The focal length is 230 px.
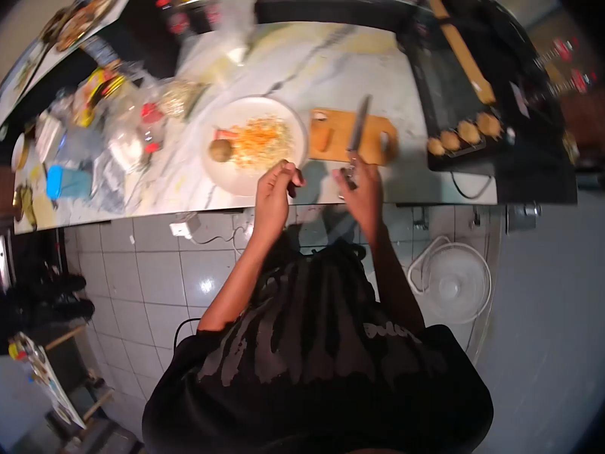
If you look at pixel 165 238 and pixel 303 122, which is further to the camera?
pixel 165 238

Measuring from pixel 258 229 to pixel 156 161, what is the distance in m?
0.43

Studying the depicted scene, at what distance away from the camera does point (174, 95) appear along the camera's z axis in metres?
0.46

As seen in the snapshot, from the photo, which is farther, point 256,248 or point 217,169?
point 217,169

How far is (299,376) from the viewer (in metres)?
0.18

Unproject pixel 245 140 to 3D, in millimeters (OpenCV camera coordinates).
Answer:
(-132, -205, 513)

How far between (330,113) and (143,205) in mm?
561

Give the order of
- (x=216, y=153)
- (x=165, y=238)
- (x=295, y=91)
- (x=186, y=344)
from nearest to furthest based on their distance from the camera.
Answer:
(x=186, y=344) < (x=216, y=153) < (x=295, y=91) < (x=165, y=238)

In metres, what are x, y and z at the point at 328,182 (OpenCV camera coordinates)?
(0.064, -0.108, 0.555)

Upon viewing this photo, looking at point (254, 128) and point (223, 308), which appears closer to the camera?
point (223, 308)

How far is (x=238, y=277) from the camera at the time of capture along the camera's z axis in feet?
1.17

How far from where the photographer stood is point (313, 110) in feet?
1.77

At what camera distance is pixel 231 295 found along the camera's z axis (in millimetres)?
358

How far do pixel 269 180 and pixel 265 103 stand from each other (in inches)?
12.78

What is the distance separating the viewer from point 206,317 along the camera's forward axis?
0.37 m

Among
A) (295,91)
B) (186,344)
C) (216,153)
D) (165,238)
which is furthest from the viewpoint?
(165,238)

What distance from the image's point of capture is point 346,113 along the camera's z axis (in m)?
0.54

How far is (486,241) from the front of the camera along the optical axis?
5.003 ft

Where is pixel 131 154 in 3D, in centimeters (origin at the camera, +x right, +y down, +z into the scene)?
(-43.6, -19.3, 46.0)

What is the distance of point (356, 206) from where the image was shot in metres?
0.45

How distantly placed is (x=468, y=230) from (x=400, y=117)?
4.586ft

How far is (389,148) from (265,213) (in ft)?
1.35

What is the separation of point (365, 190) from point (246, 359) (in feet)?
1.21
